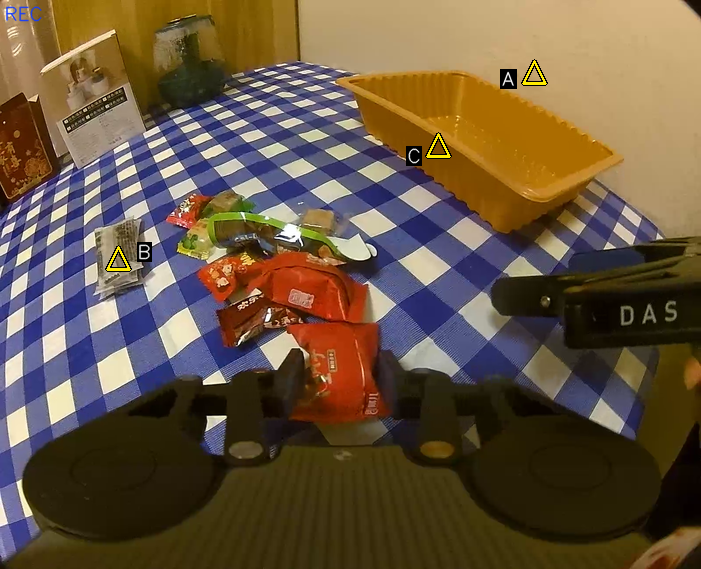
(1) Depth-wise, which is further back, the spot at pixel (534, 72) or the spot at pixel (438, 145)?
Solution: The spot at pixel (534, 72)
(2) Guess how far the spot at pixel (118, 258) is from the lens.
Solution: ~215 millimeters
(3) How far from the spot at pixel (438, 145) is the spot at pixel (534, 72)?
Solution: ~244 millimeters
